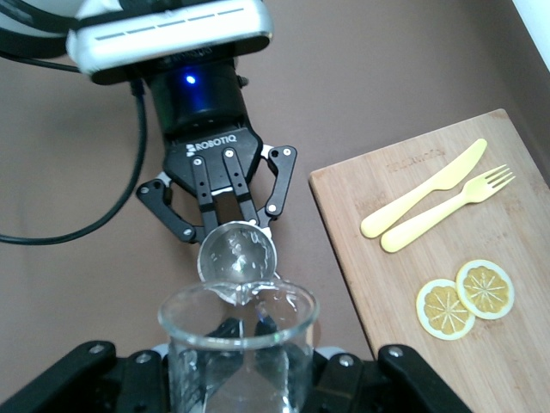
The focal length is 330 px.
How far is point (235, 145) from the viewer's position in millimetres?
257

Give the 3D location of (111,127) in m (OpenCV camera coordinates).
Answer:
(-0.215, -0.104, 0.429)

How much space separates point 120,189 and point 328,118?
0.27 m

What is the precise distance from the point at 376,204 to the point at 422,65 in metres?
0.20

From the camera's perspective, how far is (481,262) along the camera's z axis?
1.129ft

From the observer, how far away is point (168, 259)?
386 millimetres

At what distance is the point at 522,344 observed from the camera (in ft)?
1.08

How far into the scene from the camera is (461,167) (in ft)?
1.20

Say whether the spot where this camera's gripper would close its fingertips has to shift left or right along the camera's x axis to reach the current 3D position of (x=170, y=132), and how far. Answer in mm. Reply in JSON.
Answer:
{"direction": "left", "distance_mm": 70}

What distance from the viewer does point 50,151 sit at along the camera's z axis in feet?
1.40

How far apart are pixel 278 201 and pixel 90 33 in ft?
0.52

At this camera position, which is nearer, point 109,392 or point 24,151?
point 109,392

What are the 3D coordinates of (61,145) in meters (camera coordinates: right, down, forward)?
(-0.279, -0.080, 0.427)

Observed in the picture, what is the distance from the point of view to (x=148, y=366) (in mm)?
104

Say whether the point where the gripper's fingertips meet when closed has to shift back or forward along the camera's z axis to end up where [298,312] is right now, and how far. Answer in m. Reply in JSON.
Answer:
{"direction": "back", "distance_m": 0.025}

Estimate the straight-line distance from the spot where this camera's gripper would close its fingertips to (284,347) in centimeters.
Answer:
6.2

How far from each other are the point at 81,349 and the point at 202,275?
12.2 cm

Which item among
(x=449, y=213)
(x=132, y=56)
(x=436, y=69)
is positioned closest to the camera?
(x=132, y=56)

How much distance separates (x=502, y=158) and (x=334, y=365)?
36.8 centimetres

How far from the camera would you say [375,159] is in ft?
1.24

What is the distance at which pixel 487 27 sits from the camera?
430mm

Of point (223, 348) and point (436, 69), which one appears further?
point (436, 69)

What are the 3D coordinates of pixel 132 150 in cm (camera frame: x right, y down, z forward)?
(-18.3, -7.3, 42.0)

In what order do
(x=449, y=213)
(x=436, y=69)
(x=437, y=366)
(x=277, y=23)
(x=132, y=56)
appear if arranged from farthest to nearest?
(x=277, y=23), (x=436, y=69), (x=449, y=213), (x=437, y=366), (x=132, y=56)

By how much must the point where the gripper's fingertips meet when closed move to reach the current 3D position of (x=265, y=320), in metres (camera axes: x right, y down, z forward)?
(0.006, -0.013, -0.025)

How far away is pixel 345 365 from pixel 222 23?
20.1 cm

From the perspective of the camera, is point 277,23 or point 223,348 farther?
point 277,23
